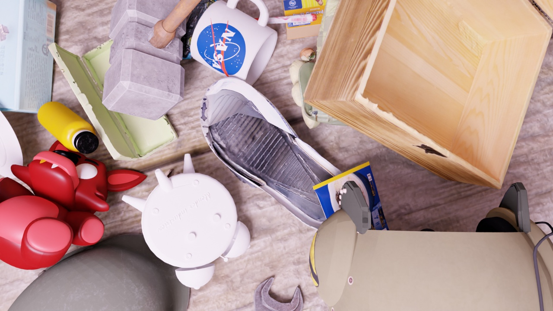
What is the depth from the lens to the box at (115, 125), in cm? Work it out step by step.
Opposite edges: (54, 43), (126, 160)
Actual size across the line of sight ≈ 19.9 cm
Size in the image = √((126 - 54)² + (160 - 43)²) = 137 px
Focal length ≈ 400 px
Distance from the camera = focal length · actual size / size in the image = 400 · 19.9 / 137 = 58.1 cm
